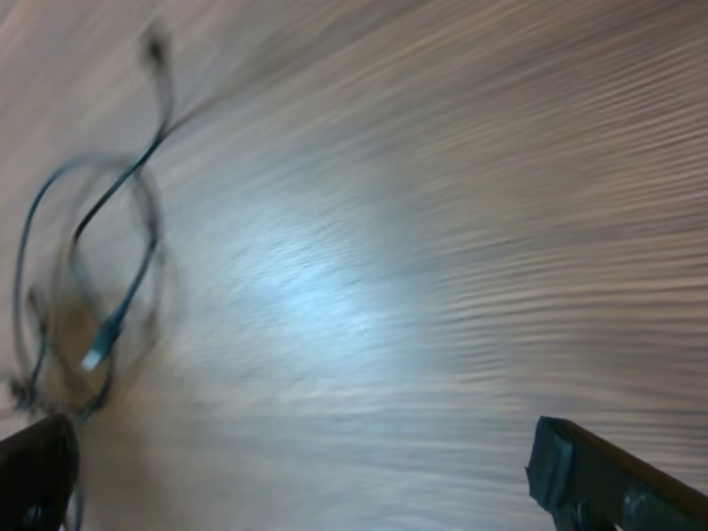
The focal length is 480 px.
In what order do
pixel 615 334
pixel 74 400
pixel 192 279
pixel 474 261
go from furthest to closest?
pixel 74 400, pixel 192 279, pixel 474 261, pixel 615 334

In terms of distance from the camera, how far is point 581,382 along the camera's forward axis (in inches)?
5.90

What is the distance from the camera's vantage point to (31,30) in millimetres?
390

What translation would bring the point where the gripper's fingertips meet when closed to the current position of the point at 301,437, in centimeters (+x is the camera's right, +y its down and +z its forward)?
(-1.5, 4.1, 11.5)

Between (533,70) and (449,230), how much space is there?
0.059 m

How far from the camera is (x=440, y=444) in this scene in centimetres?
17.4

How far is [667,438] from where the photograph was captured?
0.453ft

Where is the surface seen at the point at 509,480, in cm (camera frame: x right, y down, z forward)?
(5.0, 7.0, 16.0)

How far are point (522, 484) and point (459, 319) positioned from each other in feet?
0.184

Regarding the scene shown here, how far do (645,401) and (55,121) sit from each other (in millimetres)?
414

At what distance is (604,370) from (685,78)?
84 mm

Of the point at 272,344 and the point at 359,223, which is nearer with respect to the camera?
the point at 359,223

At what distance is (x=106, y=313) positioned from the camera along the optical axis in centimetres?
30.4

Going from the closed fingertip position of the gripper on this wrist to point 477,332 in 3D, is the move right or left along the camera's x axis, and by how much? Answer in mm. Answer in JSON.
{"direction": "right", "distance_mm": 50}

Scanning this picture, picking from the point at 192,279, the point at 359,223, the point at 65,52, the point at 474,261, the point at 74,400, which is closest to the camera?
the point at 474,261

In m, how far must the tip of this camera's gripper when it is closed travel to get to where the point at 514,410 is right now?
0.090

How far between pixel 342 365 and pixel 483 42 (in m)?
0.132

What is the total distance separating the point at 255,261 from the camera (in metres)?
0.228

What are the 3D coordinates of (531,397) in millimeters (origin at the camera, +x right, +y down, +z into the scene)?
(56, 42, 158)

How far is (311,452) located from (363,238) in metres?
0.095

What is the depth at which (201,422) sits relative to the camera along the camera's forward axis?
0.812ft

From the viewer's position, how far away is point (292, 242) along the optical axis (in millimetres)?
215

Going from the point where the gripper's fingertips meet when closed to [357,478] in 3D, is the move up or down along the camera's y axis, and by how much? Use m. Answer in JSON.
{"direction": "down", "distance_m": 0.051}

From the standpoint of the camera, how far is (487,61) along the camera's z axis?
0.169 metres

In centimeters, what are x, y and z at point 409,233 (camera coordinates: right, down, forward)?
(2.0, -1.2, 18.3)

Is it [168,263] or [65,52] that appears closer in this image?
[168,263]

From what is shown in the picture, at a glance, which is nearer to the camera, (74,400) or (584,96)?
(584,96)
